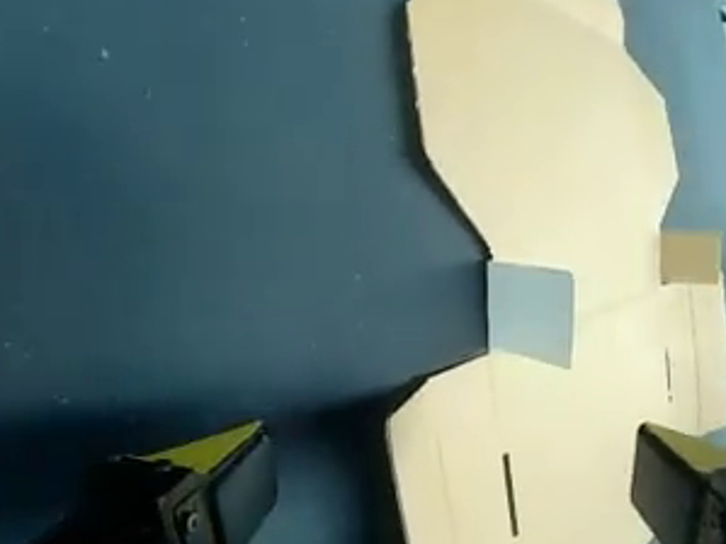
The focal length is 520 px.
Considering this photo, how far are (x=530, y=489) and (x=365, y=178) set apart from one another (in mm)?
163

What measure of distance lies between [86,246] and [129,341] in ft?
0.089

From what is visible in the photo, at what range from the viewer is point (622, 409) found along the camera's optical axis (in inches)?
10.88

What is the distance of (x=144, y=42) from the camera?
12.9 cm

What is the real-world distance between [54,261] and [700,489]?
0.150 meters

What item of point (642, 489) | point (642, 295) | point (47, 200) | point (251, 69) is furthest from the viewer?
point (642, 295)

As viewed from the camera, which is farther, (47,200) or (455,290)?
(455,290)

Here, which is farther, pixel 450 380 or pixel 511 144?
pixel 511 144

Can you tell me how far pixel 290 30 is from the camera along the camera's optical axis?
6.23 inches

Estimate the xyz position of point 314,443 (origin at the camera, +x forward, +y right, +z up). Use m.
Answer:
(0.157, -0.017, -0.054)

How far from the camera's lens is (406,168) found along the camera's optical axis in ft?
0.609

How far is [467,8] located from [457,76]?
40 millimetres

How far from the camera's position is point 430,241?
0.192m

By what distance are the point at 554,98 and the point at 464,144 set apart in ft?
0.280

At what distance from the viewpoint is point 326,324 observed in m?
0.163

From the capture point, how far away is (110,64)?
0.124 metres

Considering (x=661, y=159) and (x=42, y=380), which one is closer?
(x=42, y=380)

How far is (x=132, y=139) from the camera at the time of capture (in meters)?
0.129

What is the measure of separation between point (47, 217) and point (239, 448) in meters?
0.077

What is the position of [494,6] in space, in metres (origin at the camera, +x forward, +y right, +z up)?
(0.222, 0.060, 0.132)

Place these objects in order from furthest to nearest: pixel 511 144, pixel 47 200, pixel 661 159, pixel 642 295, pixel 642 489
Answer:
pixel 661 159
pixel 642 295
pixel 511 144
pixel 47 200
pixel 642 489

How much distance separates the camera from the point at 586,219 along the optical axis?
25.8cm

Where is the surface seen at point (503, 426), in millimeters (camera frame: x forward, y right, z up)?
(210, 60, -68)
